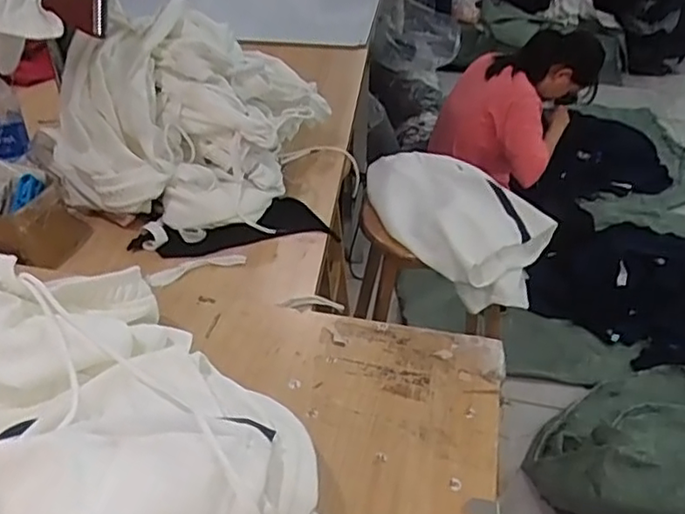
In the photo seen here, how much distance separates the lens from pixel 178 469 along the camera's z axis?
41.1cm

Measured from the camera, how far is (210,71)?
3.126 ft

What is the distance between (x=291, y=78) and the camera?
3.412 feet

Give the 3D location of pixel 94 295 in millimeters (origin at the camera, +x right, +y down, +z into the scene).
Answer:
(-239, 37, 608)

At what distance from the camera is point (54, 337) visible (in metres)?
0.543

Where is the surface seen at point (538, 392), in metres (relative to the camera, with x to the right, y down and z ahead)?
(0.496, 0.342, 1.622)

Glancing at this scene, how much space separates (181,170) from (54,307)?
0.372 meters

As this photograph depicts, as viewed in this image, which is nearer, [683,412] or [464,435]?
[464,435]

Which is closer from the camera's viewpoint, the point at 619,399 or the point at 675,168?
the point at 619,399

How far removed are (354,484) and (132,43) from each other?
2.321 feet

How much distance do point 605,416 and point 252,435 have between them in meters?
1.361

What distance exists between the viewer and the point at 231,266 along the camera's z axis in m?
0.831

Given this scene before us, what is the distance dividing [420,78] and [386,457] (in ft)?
6.436

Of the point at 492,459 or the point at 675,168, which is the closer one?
the point at 492,459

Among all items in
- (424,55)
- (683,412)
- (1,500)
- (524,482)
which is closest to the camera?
(1,500)

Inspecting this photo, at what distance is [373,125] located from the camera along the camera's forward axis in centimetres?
206.6

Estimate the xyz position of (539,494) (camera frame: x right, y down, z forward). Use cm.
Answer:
(41.8, 50.3, 136.3)

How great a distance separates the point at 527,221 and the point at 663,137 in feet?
5.935

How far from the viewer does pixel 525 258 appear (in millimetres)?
1099

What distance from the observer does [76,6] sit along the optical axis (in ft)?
2.355

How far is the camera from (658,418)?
1518 millimetres

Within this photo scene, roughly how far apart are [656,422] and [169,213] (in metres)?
1.234

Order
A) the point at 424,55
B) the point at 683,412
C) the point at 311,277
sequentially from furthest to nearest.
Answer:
1. the point at 424,55
2. the point at 683,412
3. the point at 311,277
